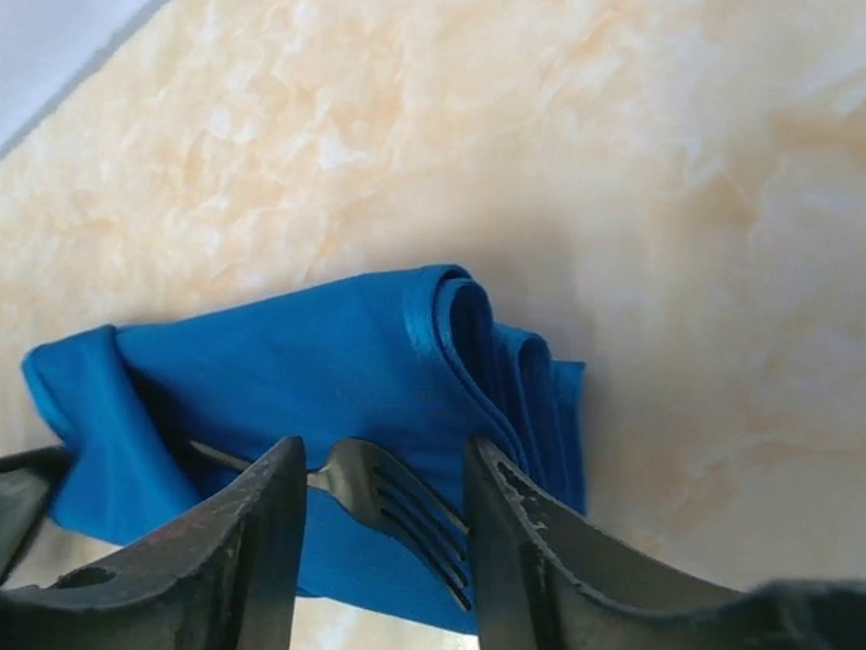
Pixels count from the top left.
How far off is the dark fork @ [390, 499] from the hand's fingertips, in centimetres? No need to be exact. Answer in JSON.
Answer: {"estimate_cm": 2}
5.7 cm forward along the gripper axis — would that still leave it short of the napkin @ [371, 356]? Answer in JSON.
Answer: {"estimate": false}
